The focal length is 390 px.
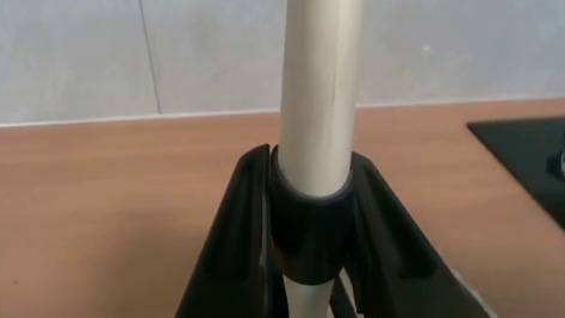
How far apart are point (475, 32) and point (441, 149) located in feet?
0.76

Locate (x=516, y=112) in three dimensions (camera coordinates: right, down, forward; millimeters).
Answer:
(460, -91, 760)

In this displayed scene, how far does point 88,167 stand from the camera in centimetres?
51.4

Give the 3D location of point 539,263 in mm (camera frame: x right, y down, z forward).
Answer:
(312, 127, 458)

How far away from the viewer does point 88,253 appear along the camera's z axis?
40.6 centimetres

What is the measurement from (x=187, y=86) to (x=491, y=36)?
1.797 feet

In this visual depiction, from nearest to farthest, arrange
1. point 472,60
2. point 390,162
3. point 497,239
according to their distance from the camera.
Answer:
point 497,239
point 390,162
point 472,60

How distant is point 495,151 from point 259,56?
41.7 cm

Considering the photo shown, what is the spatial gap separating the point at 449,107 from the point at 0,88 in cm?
77.5

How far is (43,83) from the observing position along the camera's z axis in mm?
602

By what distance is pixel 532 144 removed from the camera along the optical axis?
26.08 inches

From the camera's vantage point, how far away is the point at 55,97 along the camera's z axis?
61.7 centimetres

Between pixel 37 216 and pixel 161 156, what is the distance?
6.77 inches

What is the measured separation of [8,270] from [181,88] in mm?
377

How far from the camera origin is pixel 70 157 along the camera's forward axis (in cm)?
52.8

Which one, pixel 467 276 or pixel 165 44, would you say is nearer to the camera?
pixel 467 276

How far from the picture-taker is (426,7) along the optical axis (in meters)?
0.64

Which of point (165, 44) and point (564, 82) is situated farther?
point (564, 82)

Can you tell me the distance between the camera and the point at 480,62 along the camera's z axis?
739 mm

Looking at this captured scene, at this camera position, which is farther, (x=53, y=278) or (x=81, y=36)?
(x=81, y=36)

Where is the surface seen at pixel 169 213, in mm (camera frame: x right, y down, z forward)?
(-136, 66, 462)

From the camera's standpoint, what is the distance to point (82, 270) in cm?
38.8

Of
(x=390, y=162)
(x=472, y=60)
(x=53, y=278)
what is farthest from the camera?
(x=472, y=60)
